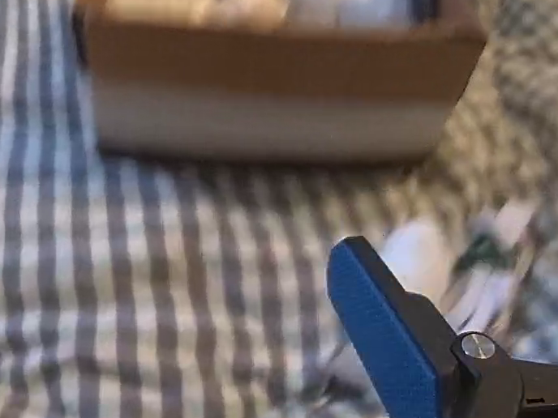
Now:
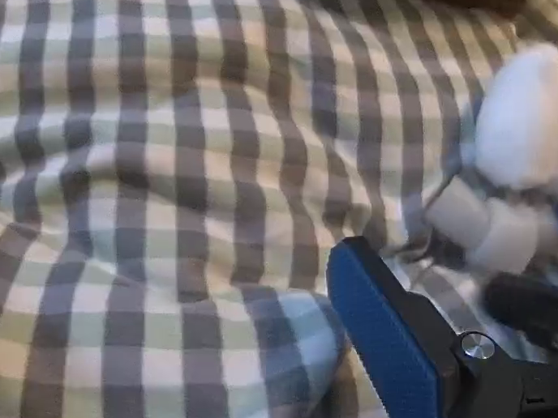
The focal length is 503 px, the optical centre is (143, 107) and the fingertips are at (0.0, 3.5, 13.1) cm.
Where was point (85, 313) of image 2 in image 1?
out of view
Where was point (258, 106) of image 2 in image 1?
[179, 302]
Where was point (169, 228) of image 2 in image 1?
[115, 398]
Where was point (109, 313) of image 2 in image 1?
out of view
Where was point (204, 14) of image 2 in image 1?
[137, 233]
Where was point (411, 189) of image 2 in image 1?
[308, 346]
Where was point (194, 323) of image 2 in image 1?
out of view
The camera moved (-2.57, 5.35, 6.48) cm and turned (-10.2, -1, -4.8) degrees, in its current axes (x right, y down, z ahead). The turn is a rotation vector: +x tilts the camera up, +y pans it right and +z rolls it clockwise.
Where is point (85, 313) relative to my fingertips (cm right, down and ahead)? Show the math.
Match in image 1: out of view, so can't triangulate
Depth ≈ 11.8 cm
Right of the camera ≈ -1.5 cm
Down from the camera ≈ 5.2 cm
Offset = (right, down, depth) - fingertips = (-1.5, 5.2, 11.8) - (0.0, 3.5, 13.1) = (-1.5, 1.7, -1.3) cm
Between the fingers? maybe
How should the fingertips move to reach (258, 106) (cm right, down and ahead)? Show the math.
Match in image 1: (179, 302)
Lens distortion: too large to triangulate
Depth ≈ 17.6 cm
Right of the camera = (x - centre x) · depth / focal length = (258 - 143) · 17.6 / 503 = 4.0 cm
Down from the camera = (y - centre y) · depth / focal length = (106 - 107) · 17.6 / 503 = 0.0 cm
Offset = (right, down, depth) - fingertips = (4.0, 0.0, 17.6) - (0.0, 3.5, 13.1) = (4.0, -3.5, 4.5) cm
Between the fingers? no
